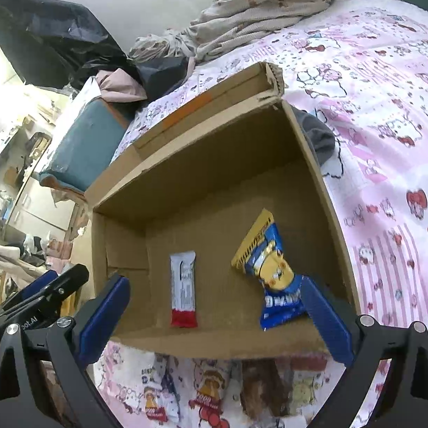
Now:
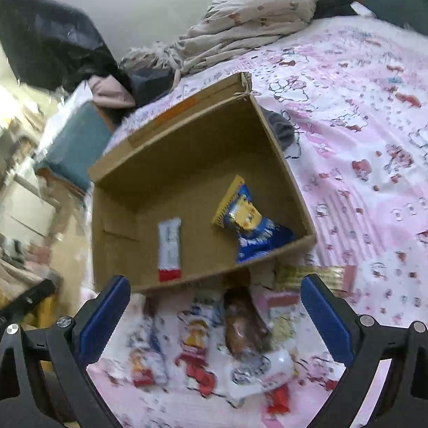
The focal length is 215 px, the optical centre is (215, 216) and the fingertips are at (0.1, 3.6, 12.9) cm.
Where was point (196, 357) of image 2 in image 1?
[210, 406]
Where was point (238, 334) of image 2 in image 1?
[255, 397]
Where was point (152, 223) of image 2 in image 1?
[163, 253]
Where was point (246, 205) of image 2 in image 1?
[275, 257]
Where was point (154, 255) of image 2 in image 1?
[166, 291]
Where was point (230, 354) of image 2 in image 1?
[244, 414]
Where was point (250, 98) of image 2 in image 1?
[282, 105]
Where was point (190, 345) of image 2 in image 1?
[204, 394]
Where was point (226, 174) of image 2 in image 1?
[250, 199]
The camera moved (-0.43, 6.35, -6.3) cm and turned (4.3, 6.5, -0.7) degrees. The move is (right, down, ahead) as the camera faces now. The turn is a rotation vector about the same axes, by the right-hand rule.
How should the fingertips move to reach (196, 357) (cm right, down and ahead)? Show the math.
Match in image 1: (210, 406)
Lens distortion: too large to triangulate
Estimated depth ~ 22.3 cm
Right of the camera ~ -2.3 cm
Down from the camera ~ 17.4 cm
Offset = (right, down, depth) - fingertips = (-2.3, 17.4, 22.3) - (0.1, 3.6, 12.9) = (-2.4, 13.8, 9.4) cm
Between the fingers? no
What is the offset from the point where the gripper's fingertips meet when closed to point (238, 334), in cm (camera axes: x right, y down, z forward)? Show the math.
Match in image 1: (255, 397)
Lens distortion: too large to triangulate
Estimated depth ~ 20.0 cm
Right of the camera ~ 2.5 cm
Down from the camera ~ 12.3 cm
Offset = (right, down, depth) - fingertips = (2.5, 12.3, 20.0) - (0.1, 3.6, 12.9) = (2.4, 8.7, 7.1) cm
Between the fingers? no
